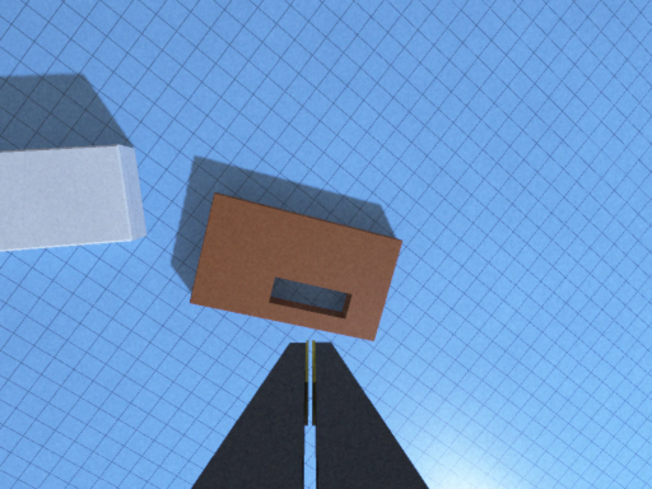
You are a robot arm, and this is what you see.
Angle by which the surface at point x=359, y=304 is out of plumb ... 90 deg
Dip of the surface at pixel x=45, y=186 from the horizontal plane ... 0 deg
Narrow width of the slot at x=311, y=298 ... 1.5 centimetres
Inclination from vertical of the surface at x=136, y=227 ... 1 deg
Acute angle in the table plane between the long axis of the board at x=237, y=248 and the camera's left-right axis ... 15 deg
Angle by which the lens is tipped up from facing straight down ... 11 deg
